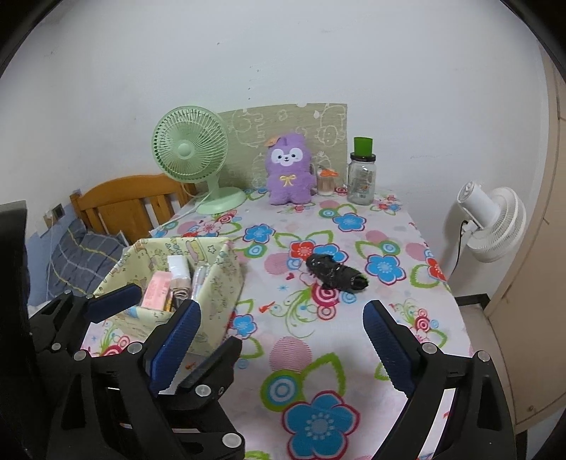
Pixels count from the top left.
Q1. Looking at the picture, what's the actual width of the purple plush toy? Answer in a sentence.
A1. It's about 126 mm across.

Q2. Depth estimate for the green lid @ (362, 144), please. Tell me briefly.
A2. 498 mm.

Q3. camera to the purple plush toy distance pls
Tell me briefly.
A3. Looks like 589 mm.

